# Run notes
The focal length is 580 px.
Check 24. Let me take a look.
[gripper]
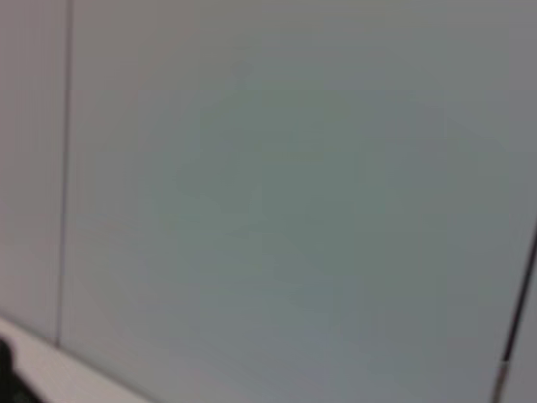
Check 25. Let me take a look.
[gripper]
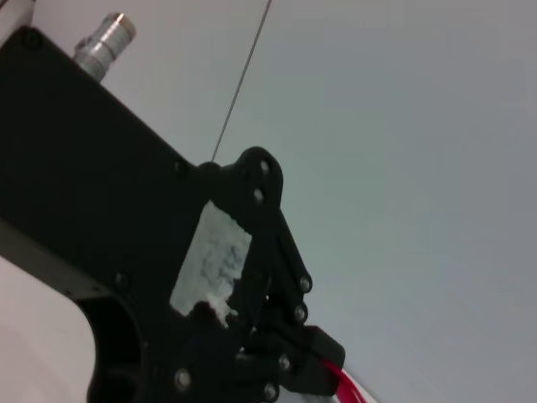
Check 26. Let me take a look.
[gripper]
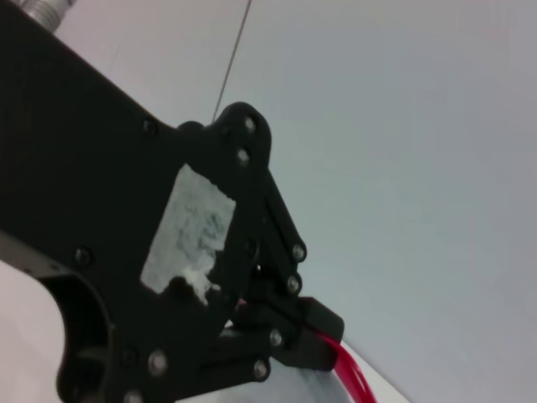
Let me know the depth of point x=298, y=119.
around 17.8in
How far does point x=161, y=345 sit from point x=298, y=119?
around 14.0in
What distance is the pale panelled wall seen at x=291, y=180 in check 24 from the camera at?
around 17.4in
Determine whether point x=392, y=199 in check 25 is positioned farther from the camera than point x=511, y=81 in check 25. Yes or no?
yes
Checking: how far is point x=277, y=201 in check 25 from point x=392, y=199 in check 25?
around 10.8in
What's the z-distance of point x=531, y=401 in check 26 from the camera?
around 13.9in
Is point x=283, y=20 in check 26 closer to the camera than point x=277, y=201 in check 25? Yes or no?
no
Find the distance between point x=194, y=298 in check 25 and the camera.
around 5.1in
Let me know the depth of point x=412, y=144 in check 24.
around 15.4in
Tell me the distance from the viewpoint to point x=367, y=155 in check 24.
around 16.1in
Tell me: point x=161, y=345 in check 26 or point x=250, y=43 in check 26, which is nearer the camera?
point x=161, y=345 in check 26
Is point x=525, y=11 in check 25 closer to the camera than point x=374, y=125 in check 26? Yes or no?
yes
